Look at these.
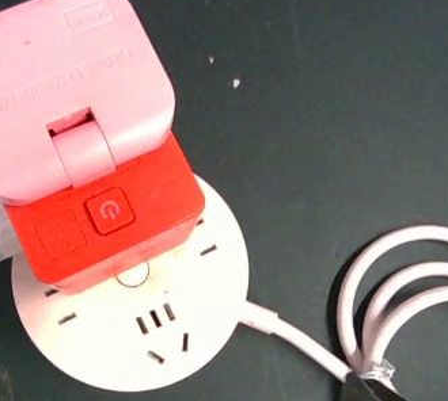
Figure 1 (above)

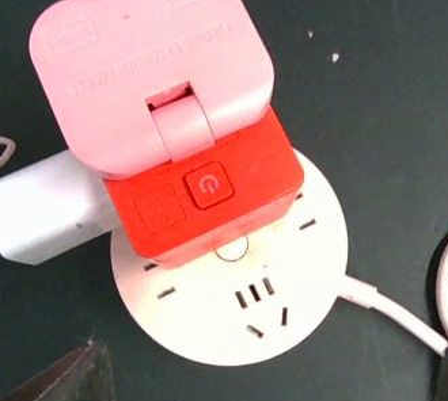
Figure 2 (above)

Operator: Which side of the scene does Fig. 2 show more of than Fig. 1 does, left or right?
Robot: Left
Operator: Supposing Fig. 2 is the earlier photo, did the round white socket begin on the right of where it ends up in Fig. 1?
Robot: Yes
